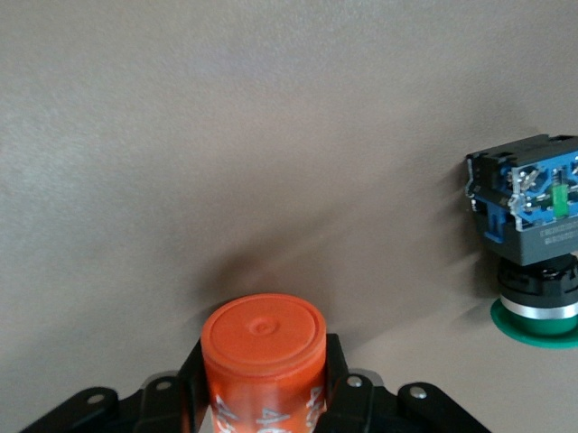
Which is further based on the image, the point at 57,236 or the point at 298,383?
the point at 57,236

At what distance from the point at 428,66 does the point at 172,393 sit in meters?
0.142

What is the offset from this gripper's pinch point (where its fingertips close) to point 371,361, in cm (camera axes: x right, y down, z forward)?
(4.9, 0.6, 0.4)

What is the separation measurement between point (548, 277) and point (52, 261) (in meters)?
0.190

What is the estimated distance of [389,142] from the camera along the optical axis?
0.133 m

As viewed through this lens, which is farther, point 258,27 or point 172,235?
point 172,235

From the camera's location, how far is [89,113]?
0.390 ft

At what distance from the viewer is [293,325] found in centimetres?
12.3

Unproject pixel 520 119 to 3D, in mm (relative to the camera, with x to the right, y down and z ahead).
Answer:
(90, -40, 136)

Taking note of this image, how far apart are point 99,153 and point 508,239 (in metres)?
0.152

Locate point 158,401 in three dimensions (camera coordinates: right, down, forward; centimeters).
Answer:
(-4.1, 5.5, 10.6)

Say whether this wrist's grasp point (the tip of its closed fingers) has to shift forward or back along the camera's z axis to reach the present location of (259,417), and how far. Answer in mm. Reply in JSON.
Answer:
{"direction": "back", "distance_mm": 53}

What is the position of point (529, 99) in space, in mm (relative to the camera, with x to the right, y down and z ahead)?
(92, -47, 133)

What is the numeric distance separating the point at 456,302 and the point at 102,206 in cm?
15.7

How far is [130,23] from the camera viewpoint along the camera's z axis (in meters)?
0.111

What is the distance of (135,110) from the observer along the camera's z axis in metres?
0.120

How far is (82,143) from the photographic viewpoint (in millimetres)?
122

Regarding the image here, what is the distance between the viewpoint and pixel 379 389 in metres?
0.119

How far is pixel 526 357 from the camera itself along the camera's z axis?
0.585ft

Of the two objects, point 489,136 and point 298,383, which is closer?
point 298,383

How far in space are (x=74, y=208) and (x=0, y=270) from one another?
0.040 meters

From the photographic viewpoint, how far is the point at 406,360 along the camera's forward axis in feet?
0.559

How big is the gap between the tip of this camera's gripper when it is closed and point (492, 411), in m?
0.130

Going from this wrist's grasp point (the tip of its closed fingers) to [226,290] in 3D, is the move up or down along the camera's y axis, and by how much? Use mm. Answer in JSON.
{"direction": "up", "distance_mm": 33}
